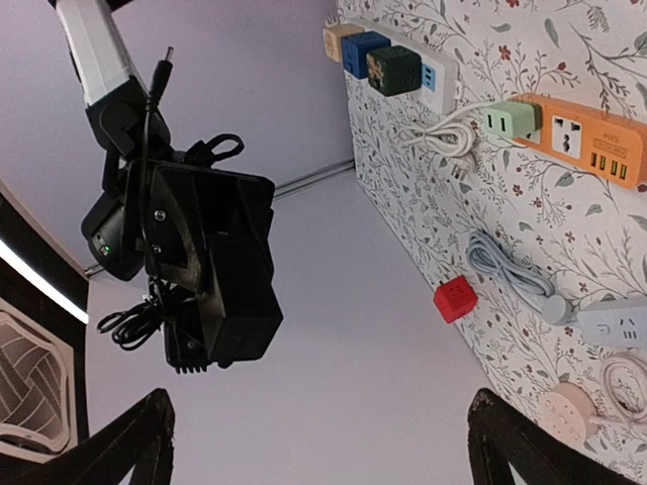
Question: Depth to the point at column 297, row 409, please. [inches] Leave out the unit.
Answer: 26.1

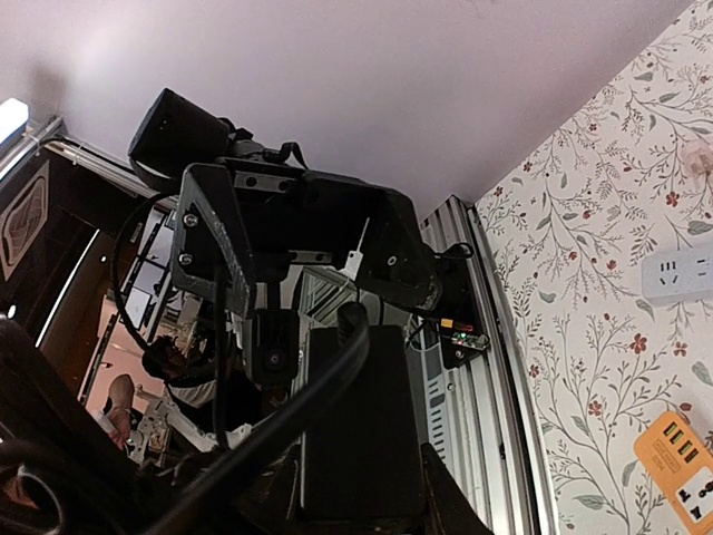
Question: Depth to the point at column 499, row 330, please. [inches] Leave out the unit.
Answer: 18.3

